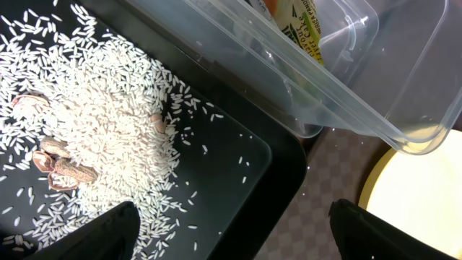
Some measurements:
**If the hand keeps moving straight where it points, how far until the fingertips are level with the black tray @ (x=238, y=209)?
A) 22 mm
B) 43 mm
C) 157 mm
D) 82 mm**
D

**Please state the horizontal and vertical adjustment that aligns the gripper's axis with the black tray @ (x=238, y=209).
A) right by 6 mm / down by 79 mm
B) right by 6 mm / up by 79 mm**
A

